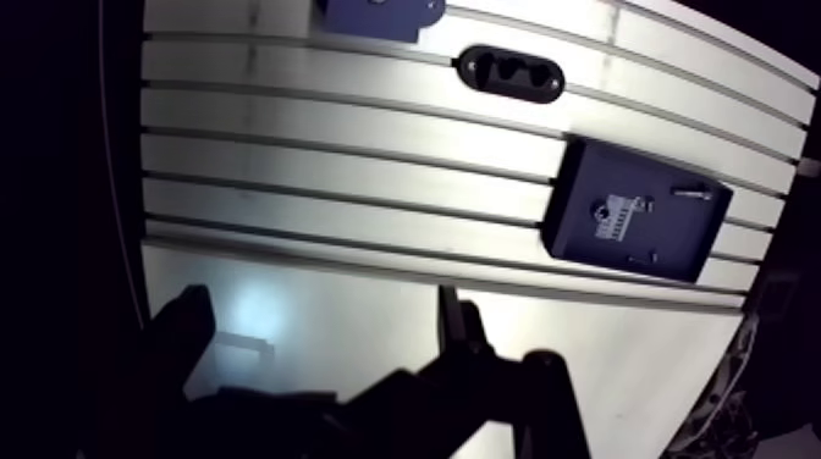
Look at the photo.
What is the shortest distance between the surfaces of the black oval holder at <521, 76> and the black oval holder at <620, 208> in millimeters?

48

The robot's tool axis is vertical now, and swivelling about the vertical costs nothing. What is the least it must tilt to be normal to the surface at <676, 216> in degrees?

2

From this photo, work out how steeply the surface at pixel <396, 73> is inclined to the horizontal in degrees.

0

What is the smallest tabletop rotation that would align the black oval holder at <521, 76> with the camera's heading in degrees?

77

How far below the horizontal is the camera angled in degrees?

68

